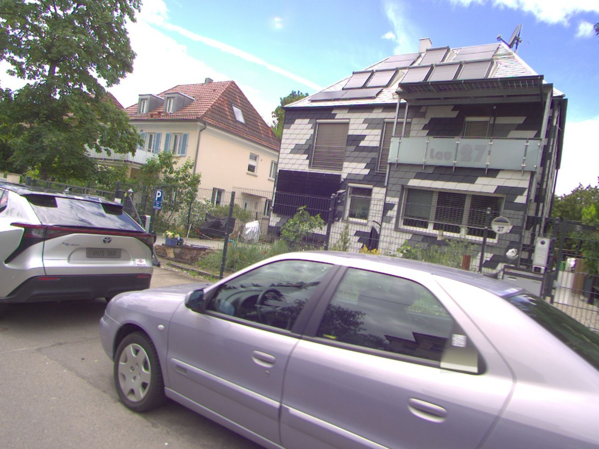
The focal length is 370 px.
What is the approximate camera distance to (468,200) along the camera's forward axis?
40.6ft

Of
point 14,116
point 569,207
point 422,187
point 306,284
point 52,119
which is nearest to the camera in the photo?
point 306,284

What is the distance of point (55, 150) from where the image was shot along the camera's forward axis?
16.1m

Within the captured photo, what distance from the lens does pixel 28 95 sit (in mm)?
16034

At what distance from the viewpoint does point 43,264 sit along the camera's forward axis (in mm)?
4244

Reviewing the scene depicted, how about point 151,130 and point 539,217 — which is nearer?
point 539,217

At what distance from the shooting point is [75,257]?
450cm

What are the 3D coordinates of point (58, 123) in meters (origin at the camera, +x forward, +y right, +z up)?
(17.23, -10.62, 4.30)

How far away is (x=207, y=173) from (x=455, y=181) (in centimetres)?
1609

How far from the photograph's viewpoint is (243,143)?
25.8 meters

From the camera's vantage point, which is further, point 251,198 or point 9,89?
point 251,198

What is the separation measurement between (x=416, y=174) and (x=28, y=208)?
450 inches

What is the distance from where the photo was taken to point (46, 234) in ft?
13.9

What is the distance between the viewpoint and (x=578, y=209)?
31423 millimetres

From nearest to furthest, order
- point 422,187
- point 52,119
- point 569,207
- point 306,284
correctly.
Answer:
point 306,284 → point 422,187 → point 52,119 → point 569,207

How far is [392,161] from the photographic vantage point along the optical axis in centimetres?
1366

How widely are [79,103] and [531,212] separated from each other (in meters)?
18.6

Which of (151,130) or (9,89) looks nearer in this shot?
(9,89)

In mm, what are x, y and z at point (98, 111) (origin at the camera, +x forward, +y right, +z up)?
(18753, -9721, 5286)

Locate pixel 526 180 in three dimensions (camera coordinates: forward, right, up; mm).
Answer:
(11121, 7068, 1324)

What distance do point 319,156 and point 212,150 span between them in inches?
364

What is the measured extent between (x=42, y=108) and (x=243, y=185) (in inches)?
485

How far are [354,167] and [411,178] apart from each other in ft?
11.5
